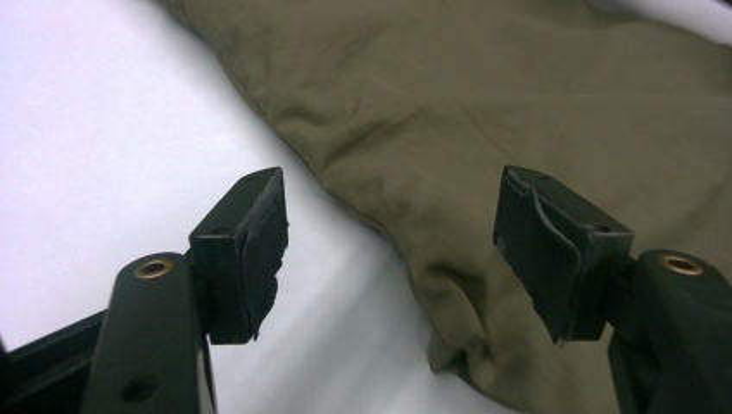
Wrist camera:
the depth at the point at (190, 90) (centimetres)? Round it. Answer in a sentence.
Seen from the camera, the point at (190, 90) lies at a depth of 20 centimetres.
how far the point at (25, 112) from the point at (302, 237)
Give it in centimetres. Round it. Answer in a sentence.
As the crow flies, the point at (25, 112) to the point at (302, 237) is 14 centimetres.
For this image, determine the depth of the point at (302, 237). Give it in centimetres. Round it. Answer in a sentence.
The camera's distance to the point at (302, 237) comes out to 17 centimetres.
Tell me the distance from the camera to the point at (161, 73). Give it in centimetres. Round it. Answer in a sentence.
The depth of the point at (161, 73) is 20 centimetres.
